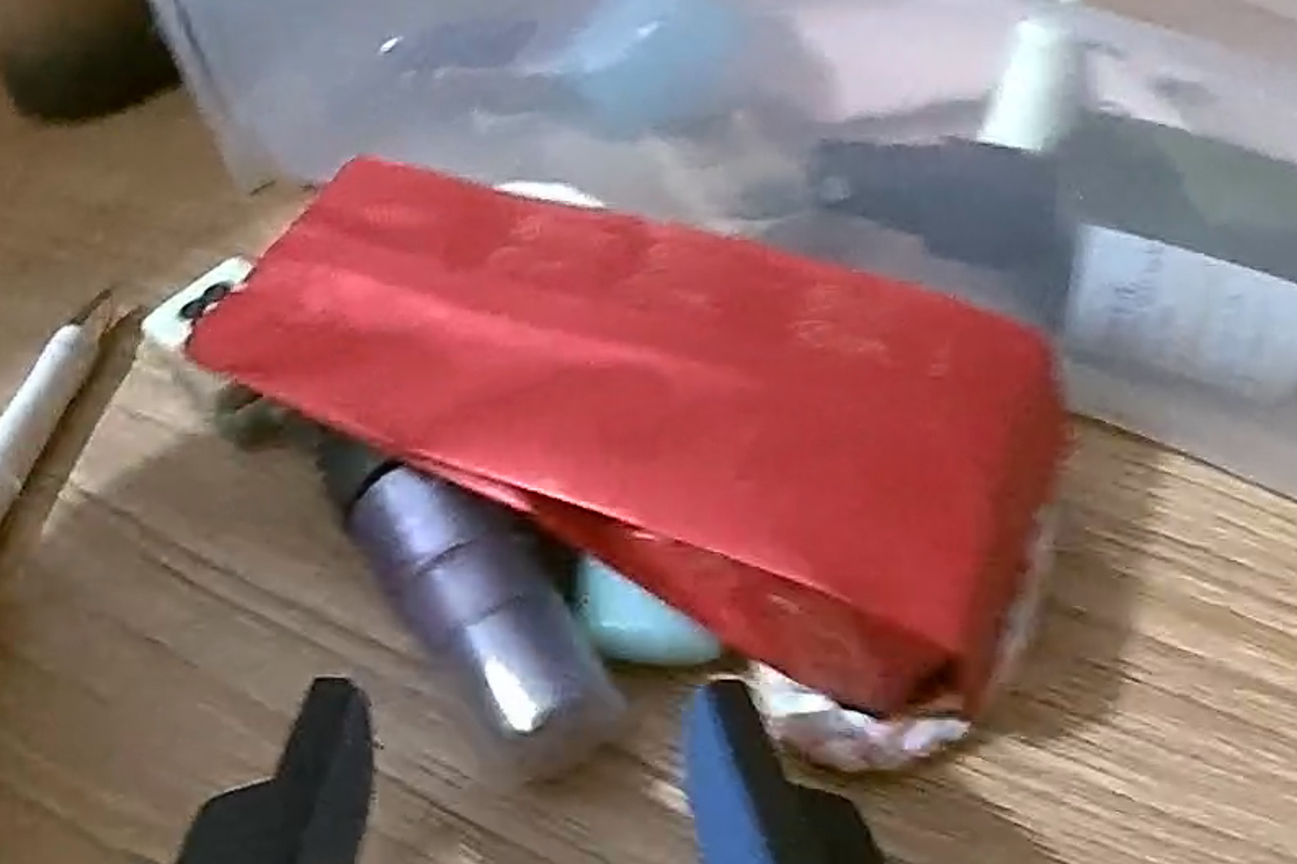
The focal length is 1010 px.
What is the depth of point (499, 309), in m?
0.15
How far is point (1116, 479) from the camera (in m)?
0.15
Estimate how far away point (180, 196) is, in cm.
25.0
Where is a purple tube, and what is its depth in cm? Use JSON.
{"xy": [490, 621], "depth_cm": 13.1}
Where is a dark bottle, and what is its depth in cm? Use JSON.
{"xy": [1193, 278], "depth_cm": 12.1}
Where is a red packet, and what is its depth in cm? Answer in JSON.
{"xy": [670, 392], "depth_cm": 13.3}
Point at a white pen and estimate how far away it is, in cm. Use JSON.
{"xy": [0, 474], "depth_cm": 18.6}
